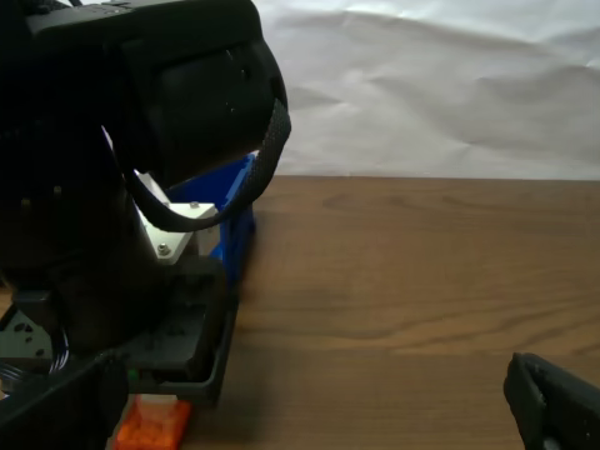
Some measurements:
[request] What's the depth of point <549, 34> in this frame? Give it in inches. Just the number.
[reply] 19.6
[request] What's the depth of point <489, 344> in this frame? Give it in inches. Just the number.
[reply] 12.7
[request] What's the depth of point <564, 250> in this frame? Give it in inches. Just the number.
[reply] 17.2
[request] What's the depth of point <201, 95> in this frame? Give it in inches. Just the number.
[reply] 5.6
